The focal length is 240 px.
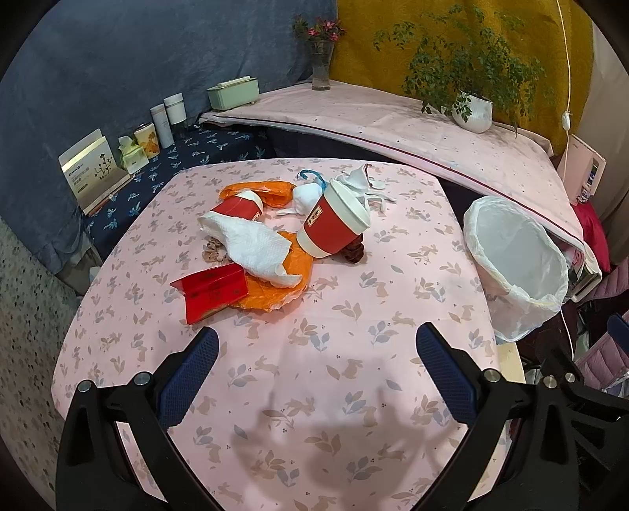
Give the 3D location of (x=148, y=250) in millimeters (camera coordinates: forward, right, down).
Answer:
(369, -307, -8)

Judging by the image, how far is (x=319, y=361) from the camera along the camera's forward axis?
9.44 inches

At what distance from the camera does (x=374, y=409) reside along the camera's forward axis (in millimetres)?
201

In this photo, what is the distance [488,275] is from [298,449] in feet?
1.092

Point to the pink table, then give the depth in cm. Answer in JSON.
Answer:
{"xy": [315, 354], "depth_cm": 24.5}

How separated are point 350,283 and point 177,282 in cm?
21.3

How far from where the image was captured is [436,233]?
35.7 cm

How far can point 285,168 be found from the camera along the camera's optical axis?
50.6 centimetres

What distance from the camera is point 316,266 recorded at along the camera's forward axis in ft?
1.069

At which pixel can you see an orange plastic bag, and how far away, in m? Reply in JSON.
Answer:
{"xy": [271, 291], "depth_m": 0.278}

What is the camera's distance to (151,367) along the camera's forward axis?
23.0 cm

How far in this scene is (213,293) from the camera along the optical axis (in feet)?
0.891

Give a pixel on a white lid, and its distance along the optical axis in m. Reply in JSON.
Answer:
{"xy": [352, 204], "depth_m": 0.291}

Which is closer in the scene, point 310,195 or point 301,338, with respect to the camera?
point 301,338

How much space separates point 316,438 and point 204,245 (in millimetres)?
317

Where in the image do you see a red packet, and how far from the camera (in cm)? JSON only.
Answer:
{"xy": [212, 291], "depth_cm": 27.3}

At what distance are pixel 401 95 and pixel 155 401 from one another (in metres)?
1.326

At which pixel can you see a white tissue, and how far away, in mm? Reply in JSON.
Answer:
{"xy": [252, 248], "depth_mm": 305}

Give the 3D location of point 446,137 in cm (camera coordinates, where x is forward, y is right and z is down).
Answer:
(57.6, 38.7, -34.6)

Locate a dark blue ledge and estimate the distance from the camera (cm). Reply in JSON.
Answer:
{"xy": [189, 149], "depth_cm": 73.1}

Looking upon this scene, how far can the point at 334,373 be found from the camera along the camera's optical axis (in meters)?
0.230

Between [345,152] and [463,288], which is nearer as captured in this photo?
[463,288]

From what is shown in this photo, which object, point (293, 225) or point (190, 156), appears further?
point (190, 156)
